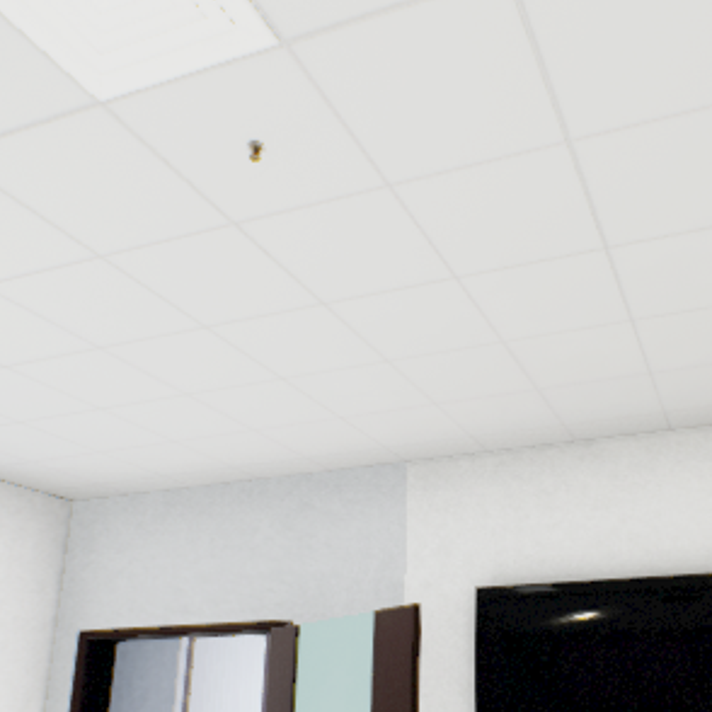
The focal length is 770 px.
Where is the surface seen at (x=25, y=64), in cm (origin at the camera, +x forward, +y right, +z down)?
(200, -70, -61)

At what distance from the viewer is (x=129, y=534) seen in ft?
17.2

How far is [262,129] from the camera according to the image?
6.90 ft

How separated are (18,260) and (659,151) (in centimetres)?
198

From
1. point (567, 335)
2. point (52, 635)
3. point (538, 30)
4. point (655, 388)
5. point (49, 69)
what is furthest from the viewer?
point (52, 635)

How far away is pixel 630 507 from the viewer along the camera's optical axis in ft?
12.3

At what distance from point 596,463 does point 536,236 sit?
75.5 inches

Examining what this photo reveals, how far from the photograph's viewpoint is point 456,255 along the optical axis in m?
2.52

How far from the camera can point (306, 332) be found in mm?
3078

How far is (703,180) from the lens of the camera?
2095mm

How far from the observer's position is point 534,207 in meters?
2.27

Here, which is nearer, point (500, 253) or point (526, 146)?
point (526, 146)

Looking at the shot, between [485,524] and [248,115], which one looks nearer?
[248,115]

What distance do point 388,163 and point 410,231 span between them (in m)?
0.30

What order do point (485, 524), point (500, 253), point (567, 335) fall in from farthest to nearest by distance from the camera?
point (485, 524) > point (567, 335) > point (500, 253)

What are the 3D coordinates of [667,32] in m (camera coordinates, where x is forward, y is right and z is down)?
(1.70, 0.67, -0.67)

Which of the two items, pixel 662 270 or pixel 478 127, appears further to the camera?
pixel 662 270

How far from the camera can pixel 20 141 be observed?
7.34ft

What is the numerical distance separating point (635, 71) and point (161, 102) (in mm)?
1103

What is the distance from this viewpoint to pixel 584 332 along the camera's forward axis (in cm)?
292

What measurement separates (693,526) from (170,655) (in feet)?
13.9

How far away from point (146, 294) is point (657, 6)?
188 centimetres

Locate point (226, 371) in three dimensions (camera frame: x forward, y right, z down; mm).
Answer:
(3453, -517, 95)
